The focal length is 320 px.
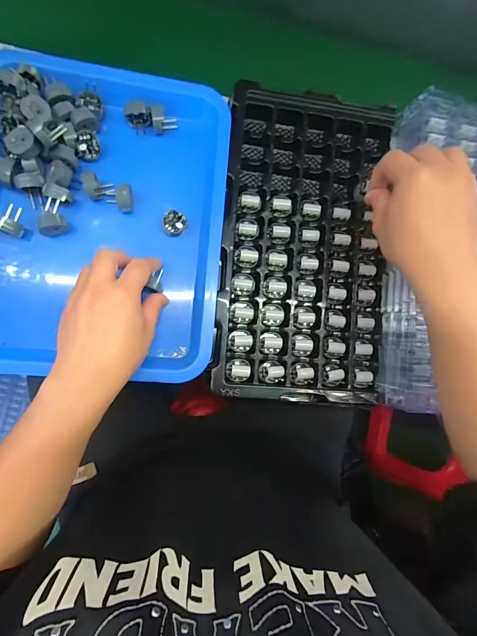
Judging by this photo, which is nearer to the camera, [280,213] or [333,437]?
[280,213]

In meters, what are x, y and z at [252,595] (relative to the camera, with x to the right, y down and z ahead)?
(0.010, 0.201, 0.235)

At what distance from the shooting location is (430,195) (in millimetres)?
272

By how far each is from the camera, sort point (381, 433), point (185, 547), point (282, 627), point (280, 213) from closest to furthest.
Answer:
point (282, 627)
point (185, 547)
point (280, 213)
point (381, 433)

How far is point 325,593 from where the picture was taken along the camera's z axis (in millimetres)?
245

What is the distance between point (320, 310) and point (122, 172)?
0.934 ft

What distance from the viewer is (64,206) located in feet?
1.159

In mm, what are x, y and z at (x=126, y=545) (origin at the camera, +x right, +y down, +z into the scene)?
(-92, 188, 266)

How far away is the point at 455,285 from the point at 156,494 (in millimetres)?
347

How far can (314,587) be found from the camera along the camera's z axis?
0.249 m

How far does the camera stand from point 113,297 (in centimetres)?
29.0

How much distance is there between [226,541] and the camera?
0.932 feet

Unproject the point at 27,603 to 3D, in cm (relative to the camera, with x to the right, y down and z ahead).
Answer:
(-14.5, 19.6, 22.2)

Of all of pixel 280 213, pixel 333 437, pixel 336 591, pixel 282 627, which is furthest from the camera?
pixel 333 437

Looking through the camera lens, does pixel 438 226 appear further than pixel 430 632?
Yes

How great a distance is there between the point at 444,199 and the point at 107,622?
0.391 meters

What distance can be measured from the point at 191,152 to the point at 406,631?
1.592ft

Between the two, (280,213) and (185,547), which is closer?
(185,547)

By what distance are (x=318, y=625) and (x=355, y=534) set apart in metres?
0.099

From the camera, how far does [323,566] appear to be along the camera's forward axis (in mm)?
271

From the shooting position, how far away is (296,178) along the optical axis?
0.388 meters

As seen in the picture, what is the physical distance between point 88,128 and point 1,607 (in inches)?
17.00

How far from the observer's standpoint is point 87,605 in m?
0.211
